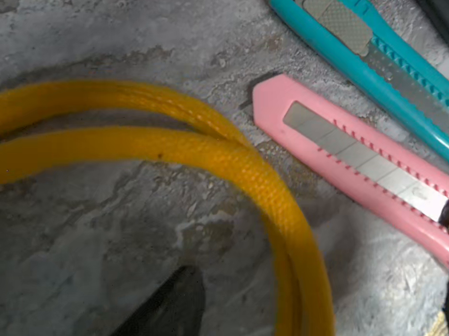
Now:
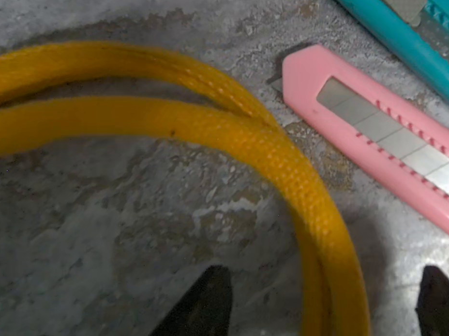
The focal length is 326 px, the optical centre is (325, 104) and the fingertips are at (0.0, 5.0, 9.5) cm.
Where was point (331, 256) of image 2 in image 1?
[298, 252]
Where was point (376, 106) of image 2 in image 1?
[334, 124]
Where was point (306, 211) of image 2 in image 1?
[276, 215]
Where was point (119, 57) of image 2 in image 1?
[105, 91]
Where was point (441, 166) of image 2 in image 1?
[389, 172]
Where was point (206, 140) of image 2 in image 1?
[189, 160]
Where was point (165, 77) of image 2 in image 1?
[148, 107]
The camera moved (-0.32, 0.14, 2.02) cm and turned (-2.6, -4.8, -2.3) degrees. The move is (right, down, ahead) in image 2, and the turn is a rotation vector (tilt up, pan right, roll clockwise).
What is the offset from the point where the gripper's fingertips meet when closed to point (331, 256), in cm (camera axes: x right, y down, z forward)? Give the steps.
Match in image 1: (298, 252)
Lens distortion: small
Without the rotation = (298, 252) rotated by (2.6, 4.8, 2.3) degrees = (320, 233)
Disparity in y = 233 - 256 = -23 px
Pixels from centre = 233 - 104 = 129 px
Depth = (focal length · move down - pixels from centre · move ahead) / disparity = (326 · 0.14 - 129 · 2.02) / (-23) = (45.64 - 260.58) / (-23) = -214.94 / (-23) = 9.3 cm
Right of the camera ≈ 0.2 cm
Down from the camera ≈ 4.1 cm
From the fingertips = (right, down, depth) - fingertips = (0.2, 4.1, 9.3) - (0.0, 5.0, 9.5) = (0.2, -0.9, -0.2) cm
Between the fingers? yes
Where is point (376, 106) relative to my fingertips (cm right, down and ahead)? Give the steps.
Match in image 1: (334, 124)
Lens distortion: small
Without the rotation = (334, 124) rotated by (2.6, 4.8, 2.3) degrees = (361, 110)
Disparity in x = 361 - 376 = -15 px
Pixels from centre = 361 - 325 = 36 px
Depth = (focal length · move right - pixels from centre · move ahead) / disparity = (326 · (-0.32) - 36 · 2.02) / (-15) = (-104.32 - 72.72) / (-15) = -177.04 / (-15) = 11.8 cm
Right of the camera = (x - centre x) · depth / focal length = (376 - 325) · 11.8 / 326 = 1.8 cm
Down from the camera = (y - centre y) · depth / focal length = (106 - 104) · 11.8 / 326 = 0.1 cm
From the fingertips = (right, down, depth) - fingertips = (1.8, 0.1, 11.8) - (0.0, 5.0, 9.5) = (1.8, -4.9, 2.3) cm
Between the fingers? no
